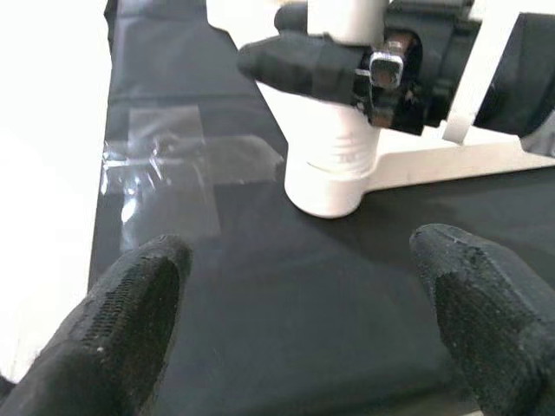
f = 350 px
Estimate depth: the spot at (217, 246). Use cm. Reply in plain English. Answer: The distance between the lens and the spot at (217, 246) is 19.7 cm.
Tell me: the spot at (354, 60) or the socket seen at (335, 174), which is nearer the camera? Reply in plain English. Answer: When the spot at (354, 60) and the socket seen at (335, 174) are compared by distance to the camera, the closer is the spot at (354, 60).
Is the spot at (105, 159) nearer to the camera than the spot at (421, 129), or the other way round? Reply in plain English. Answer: Weighing the spot at (421, 129) against the spot at (105, 159) for camera distance, the nearer is the spot at (421, 129).
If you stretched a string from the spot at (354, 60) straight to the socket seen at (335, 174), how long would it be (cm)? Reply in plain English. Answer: The segment joining the spot at (354, 60) and the socket seen at (335, 174) has a length of 7.3 cm.
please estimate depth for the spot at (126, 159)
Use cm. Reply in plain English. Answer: Judging by eye, the spot at (126, 159) is 22.8 cm from the camera.
